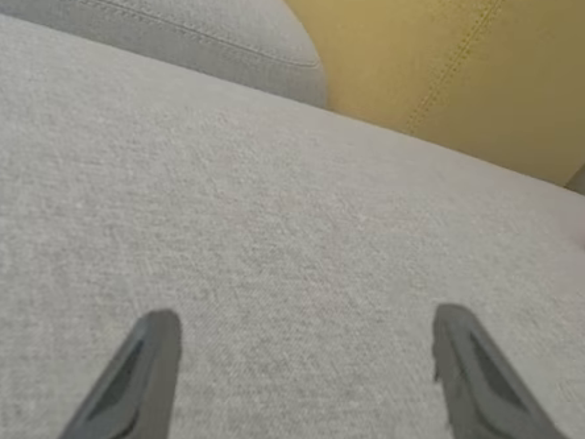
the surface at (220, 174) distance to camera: 22.7 centimetres
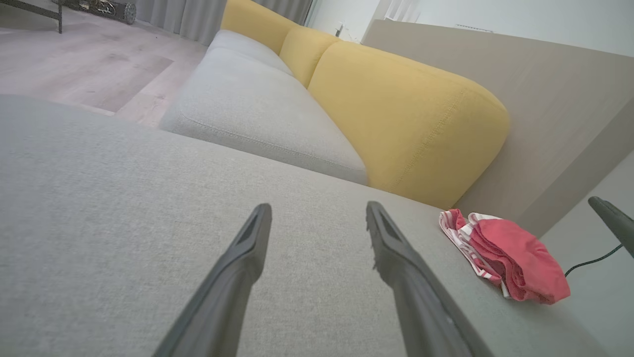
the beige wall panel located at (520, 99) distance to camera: 73.8 centimetres
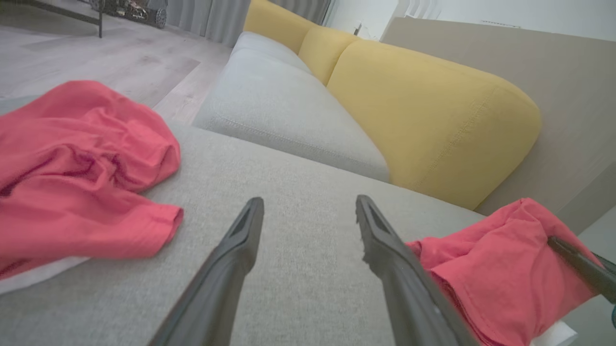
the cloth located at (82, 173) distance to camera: 17.0 centimetres
